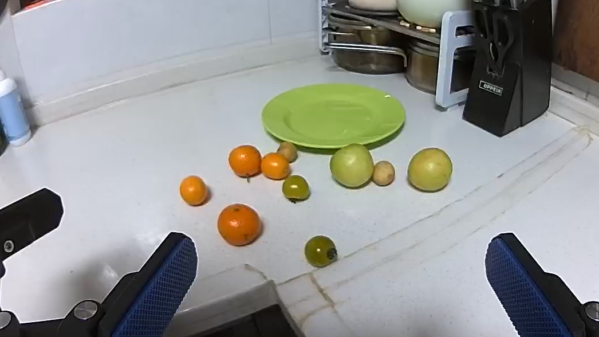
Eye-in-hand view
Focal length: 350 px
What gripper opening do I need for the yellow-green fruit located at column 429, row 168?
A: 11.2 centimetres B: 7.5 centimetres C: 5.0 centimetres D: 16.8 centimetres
C: 5.0 centimetres
